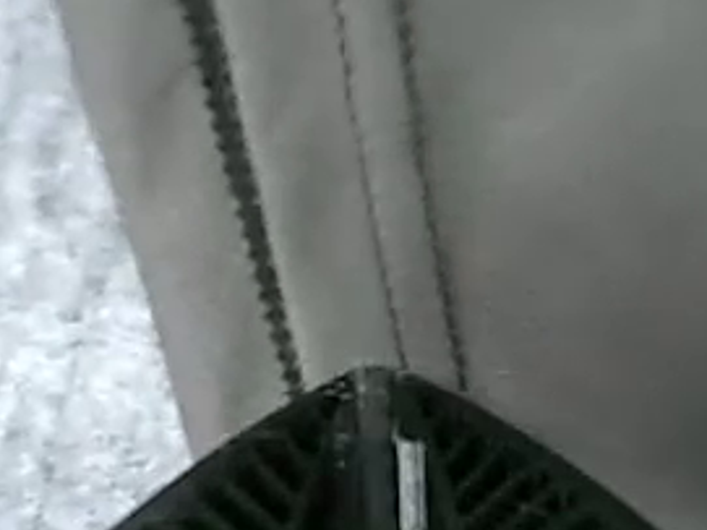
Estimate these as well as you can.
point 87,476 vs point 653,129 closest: Point 653,129
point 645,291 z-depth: 12.5 cm
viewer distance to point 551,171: 12.2 cm
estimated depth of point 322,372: 13.2 cm
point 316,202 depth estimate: 12.6 cm
